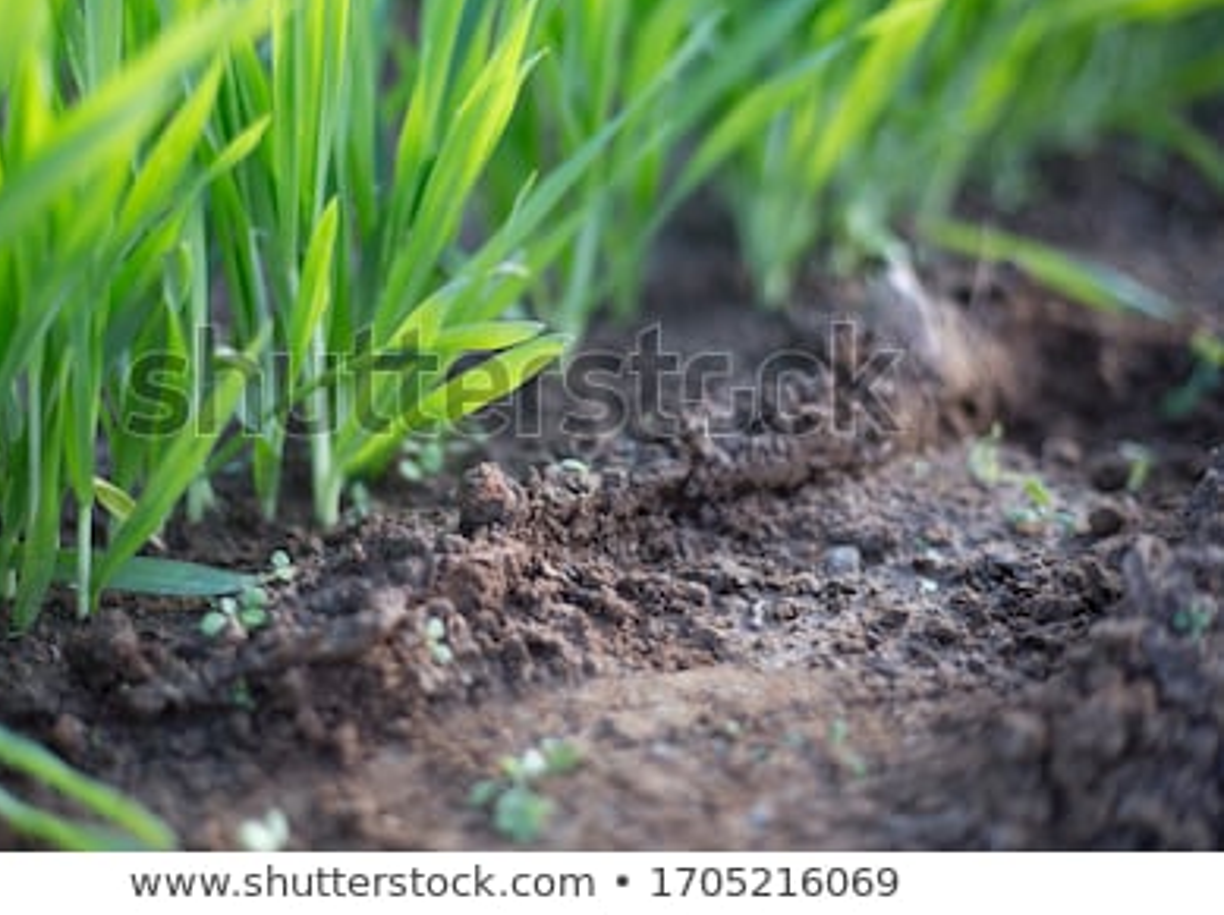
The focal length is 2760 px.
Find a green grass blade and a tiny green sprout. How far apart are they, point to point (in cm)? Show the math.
Green grass blade: pixel (11, 756), depth ≈ 52.4 cm
Tiny green sprout: pixel (523, 793), depth ≈ 55.5 cm
Offset across the image ≈ 9.8 cm
Depth offset = 55.5 − 52.4 = 3.1 cm
Total distance = √(offset across the image² + depth offset²) = √(9.8² + 3.1²) = 10.3 cm
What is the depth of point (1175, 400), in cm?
77.9
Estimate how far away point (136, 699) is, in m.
0.575
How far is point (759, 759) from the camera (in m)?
0.570
